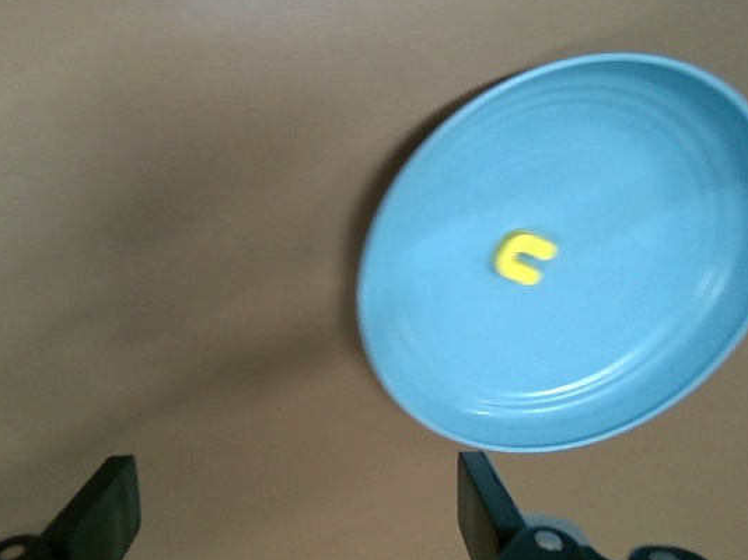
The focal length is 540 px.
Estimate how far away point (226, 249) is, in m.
0.251
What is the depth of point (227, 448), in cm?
29.7
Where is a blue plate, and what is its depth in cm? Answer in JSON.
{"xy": [570, 254], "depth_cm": 26.3}
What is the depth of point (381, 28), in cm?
21.8
